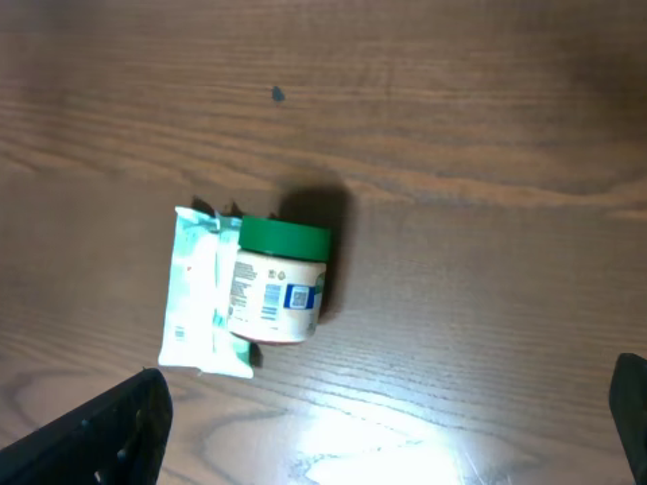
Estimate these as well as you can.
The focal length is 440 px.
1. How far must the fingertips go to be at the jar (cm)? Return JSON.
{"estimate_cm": 20.9}
